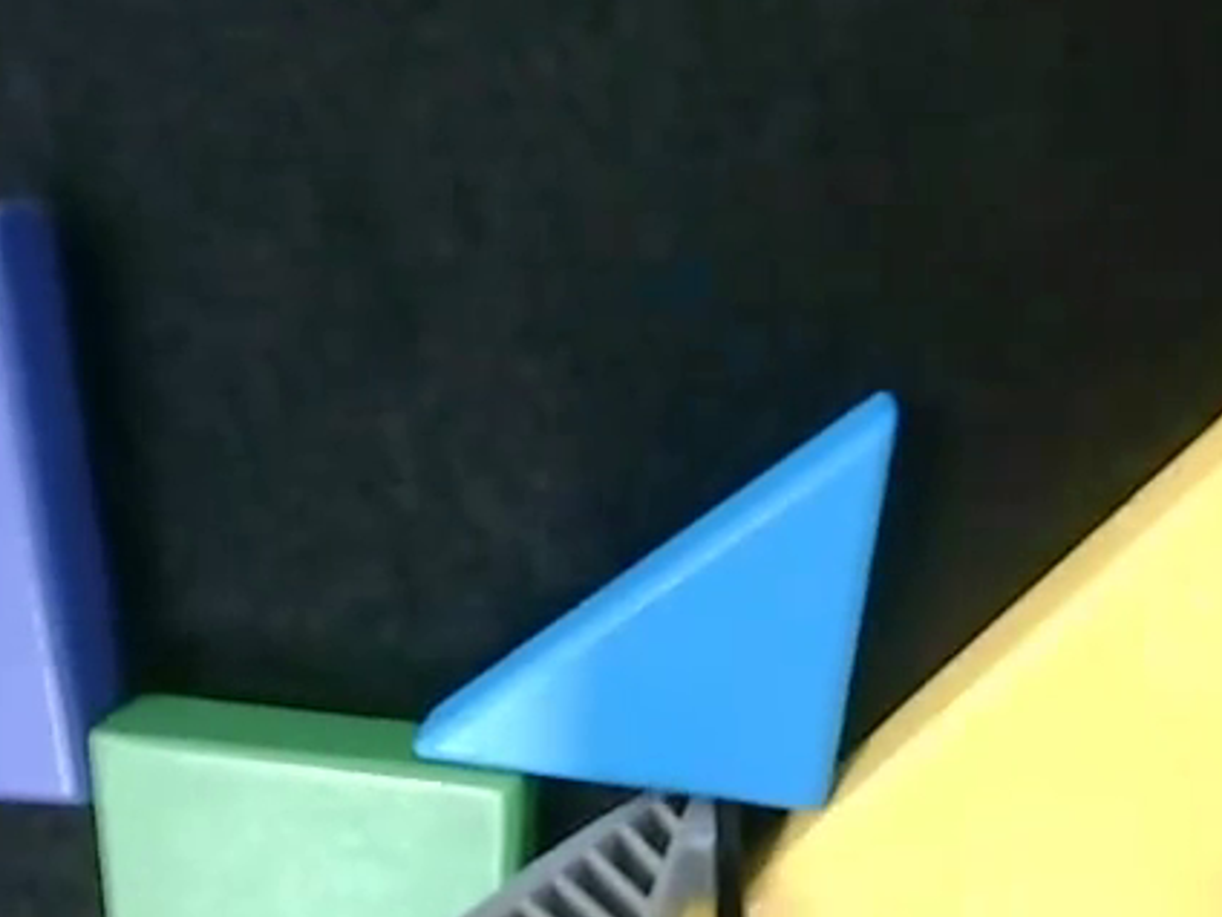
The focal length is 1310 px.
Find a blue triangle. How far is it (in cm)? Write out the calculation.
Location: (693, 635)
Edges: (642, 557), (819, 803)
Apparent size = sqrt((819 - 642)^2 + (803 - 557)^2) = 303 px
Physical size ≈ 2.4 cm
Distance = focal length * physical size / apparent size = 1310 * 2.4 / 303 = 10.4 cm
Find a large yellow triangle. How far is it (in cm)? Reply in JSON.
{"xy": [1093, 883], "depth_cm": 10.8}
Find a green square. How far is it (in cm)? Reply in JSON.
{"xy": [301, 863], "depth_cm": 10.5}
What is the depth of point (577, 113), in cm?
9.1
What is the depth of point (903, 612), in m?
0.104
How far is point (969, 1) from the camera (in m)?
0.088
